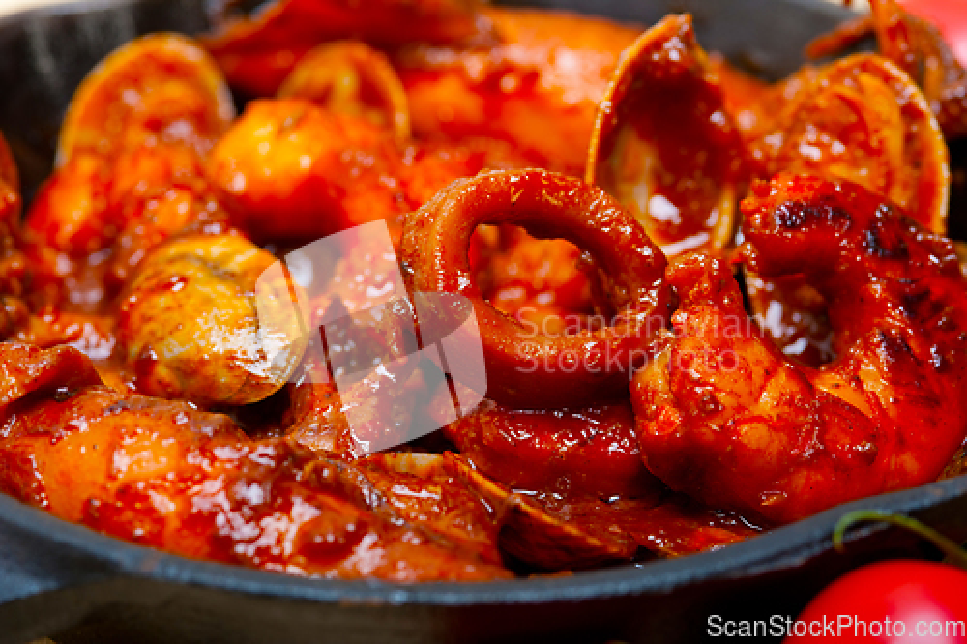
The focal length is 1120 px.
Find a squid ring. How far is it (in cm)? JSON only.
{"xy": [509, 339], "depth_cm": 16.4}
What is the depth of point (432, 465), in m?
0.169
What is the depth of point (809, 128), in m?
0.214
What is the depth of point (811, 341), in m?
0.194
